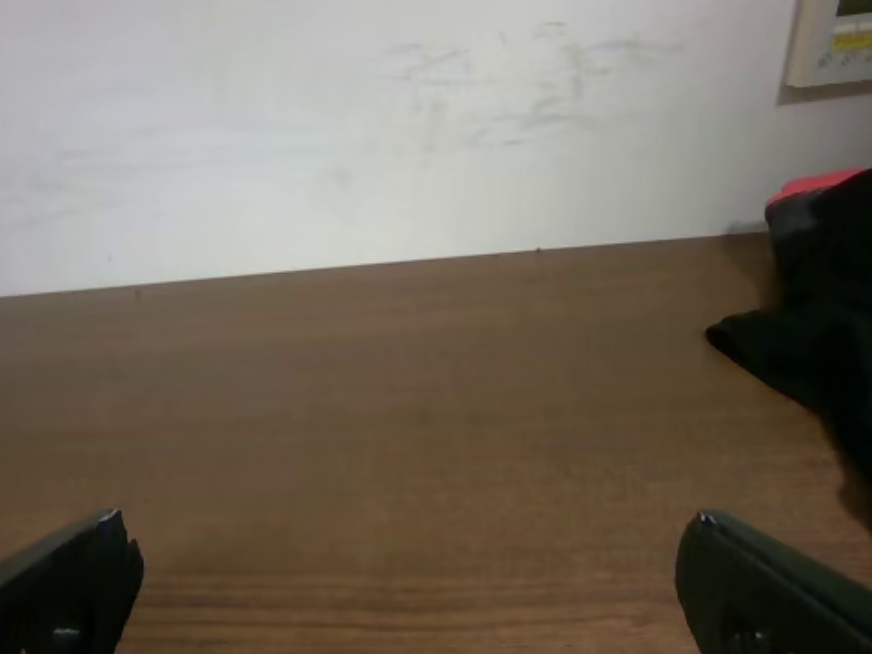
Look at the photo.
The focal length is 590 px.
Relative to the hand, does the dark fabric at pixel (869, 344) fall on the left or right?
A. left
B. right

B. right

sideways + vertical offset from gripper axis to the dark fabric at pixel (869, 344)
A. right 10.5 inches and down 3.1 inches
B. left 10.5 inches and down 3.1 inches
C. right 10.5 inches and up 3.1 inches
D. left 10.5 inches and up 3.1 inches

A. right 10.5 inches and down 3.1 inches

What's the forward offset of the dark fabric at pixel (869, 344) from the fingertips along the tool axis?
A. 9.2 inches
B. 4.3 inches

A. 9.2 inches

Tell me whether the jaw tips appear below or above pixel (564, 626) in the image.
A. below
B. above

B. above

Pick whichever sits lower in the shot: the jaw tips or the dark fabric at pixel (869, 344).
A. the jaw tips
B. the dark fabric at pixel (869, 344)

A. the jaw tips

